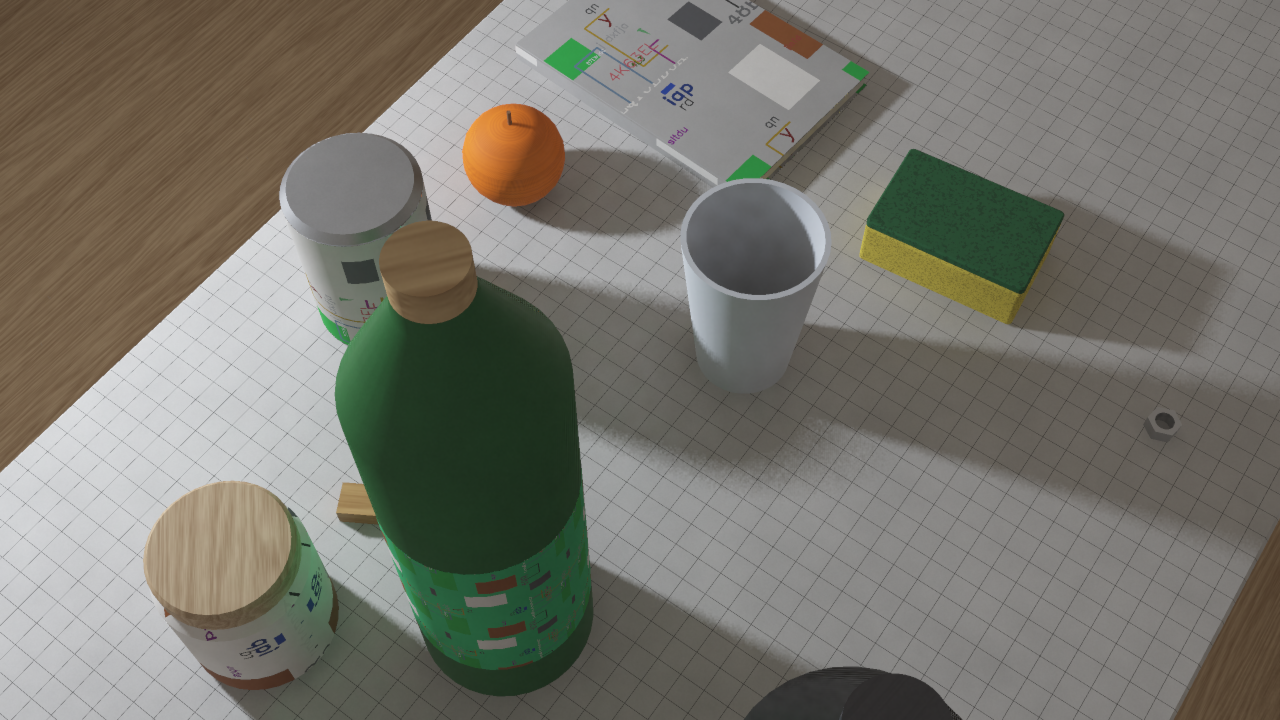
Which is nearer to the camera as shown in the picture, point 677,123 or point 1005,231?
point 1005,231

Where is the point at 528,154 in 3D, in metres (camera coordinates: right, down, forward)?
(-0.064, -0.119, 0.808)

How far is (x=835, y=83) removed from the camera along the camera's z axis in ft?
2.901

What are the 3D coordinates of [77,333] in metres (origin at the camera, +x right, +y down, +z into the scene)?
(-0.717, -0.034, 1.783)

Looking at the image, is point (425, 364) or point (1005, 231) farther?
point (1005, 231)

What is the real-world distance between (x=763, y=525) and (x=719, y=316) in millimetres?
117

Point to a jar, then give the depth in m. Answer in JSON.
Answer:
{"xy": [241, 584], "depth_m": 0.623}

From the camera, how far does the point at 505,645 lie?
63.2 cm

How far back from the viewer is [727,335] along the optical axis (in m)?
0.722

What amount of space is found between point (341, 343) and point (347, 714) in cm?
21.7

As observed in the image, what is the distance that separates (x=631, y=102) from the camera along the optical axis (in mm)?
877

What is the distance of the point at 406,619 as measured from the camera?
28.09 inches

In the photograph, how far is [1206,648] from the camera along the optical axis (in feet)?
2.309

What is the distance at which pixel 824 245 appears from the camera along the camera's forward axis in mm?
701

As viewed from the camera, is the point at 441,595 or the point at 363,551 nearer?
the point at 441,595

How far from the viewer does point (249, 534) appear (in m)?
0.636

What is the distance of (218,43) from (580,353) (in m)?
1.451

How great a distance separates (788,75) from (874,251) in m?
0.145

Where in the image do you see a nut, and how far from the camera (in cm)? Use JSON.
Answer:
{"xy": [1165, 417], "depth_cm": 76.8}
